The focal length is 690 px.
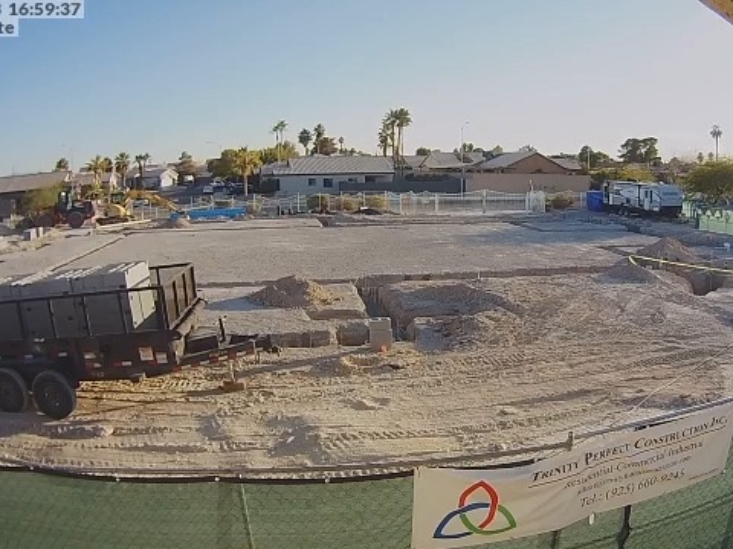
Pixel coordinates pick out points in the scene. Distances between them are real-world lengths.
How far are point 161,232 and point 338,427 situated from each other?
33213 millimetres

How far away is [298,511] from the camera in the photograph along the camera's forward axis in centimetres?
418

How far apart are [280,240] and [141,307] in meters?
23.8

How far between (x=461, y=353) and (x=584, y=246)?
18356 millimetres

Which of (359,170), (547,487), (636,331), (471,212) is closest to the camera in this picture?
(547,487)

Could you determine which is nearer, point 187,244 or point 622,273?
point 622,273

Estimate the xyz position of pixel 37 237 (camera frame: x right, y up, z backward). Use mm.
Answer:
(-18079, 2061, -38842)

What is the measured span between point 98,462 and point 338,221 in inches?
1374

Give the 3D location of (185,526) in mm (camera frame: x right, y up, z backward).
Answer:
(-1088, -1521, -4222)

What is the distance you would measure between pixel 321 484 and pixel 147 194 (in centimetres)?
5572

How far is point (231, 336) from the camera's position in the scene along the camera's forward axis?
41.8 ft

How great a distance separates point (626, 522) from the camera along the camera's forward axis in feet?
15.0

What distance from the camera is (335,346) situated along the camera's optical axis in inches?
586

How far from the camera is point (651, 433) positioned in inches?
176

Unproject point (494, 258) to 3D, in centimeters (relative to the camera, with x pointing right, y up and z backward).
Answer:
(502, 63, -2714)

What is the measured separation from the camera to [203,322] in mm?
17031

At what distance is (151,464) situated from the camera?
9358mm

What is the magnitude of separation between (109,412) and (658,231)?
31848 millimetres

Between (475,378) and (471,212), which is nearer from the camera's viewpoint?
(475,378)

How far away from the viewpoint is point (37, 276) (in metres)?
11.9

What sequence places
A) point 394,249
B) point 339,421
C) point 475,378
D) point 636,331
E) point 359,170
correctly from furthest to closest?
point 359,170
point 394,249
point 636,331
point 475,378
point 339,421

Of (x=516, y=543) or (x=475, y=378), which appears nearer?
(x=516, y=543)

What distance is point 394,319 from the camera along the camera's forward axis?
18.6 meters
